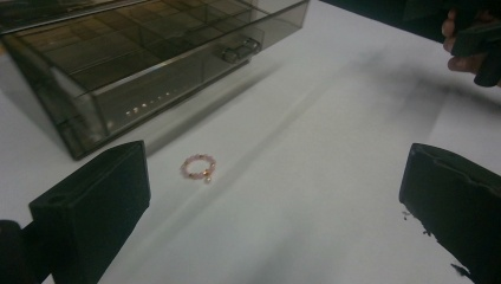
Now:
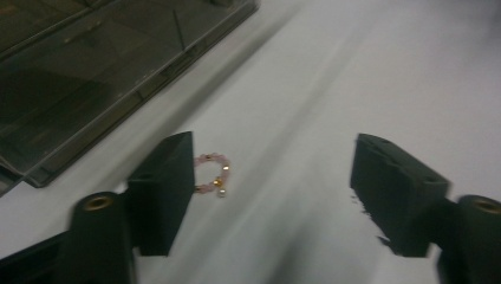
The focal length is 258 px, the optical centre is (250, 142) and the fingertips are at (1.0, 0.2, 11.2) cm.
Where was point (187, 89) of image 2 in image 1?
[190, 110]
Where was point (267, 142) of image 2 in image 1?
[243, 153]
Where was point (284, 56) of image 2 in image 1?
[263, 97]
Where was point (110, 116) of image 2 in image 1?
[133, 119]
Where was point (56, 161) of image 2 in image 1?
[91, 143]
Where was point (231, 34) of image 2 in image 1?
[226, 77]
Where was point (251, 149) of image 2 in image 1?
[232, 155]
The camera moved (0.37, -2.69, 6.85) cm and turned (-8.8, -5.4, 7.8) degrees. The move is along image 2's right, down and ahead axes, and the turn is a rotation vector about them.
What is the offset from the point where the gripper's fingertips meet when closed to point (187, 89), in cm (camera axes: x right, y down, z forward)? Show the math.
Match in image 1: (190, 110)
Lens distortion: small
Corrected for the turn = (190, 110) rotated by (8.8, 5.4, -7.8) degrees = (207, 77)
Parallax in x = 207 - 187 = 20 px
Pixels from centre = 207 - 250 = -43 px
Depth = (focal length * move right - pixels from centre * move ahead) / parallax = (258 * 0.37 - (-43) * 6.85) / 20 = (95.46 - (-294.55)) / 20 = 390.01 / 20 = 19.5 cm
Right of the camera = (x - centre x) * depth / focal length = (187 - 250) * 19.5 / 258 = -4.8 cm
Down from the camera = (y - centre y) * depth / focal length = (89 - 142) * 19.5 / 258 = -4.0 cm
Offset = (right, down, depth) - fingertips = (-4.8, -4.0, 19.5) - (1.0, 0.2, 11.2) = (-5.8, -4.2, 8.3) cm
Between the fingers? no
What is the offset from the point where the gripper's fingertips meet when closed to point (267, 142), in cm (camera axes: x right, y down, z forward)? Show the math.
Match in image 1: (243, 153)
Lens distortion: small
Corrected for the turn = (243, 153) rotated by (8.8, 5.4, -7.8) degrees = (266, 113)
Parallax in y = 113 - 142 = -29 px
Pixels from centre = 113 - 142 = -29 px
Depth = (focal length * move down - pixels from centre * move ahead) / parallax = (258 * (-2.69) - (-29) * 6.85) / (-29) = (-694.02 - (-198.65)) / (-29) = -495.37 / (-29) = 17.1 cm
Right of the camera = (x - centre x) * depth / focal length = (267 - 250) * 17.1 / 258 = 1.1 cm
Down from the camera = (y - centre y) * depth / focal length = (142 - 142) * 17.1 / 258 = 0.0 cm
Offset = (right, down, depth) - fingertips = (1.1, 0.0, 17.1) - (1.0, 0.2, 11.2) = (0.1, -0.2, 5.9) cm
Between the fingers? no
